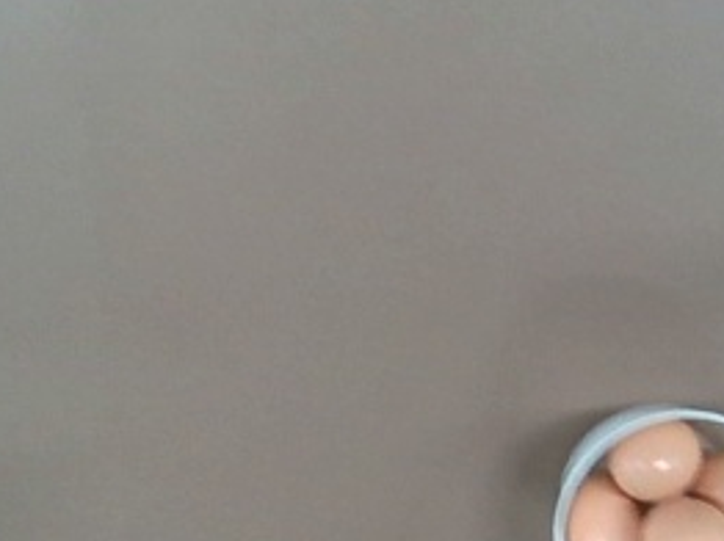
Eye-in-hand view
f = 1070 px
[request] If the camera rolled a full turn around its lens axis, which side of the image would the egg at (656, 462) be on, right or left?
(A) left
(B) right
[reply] B
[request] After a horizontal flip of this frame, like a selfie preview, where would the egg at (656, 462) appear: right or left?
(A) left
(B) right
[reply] A
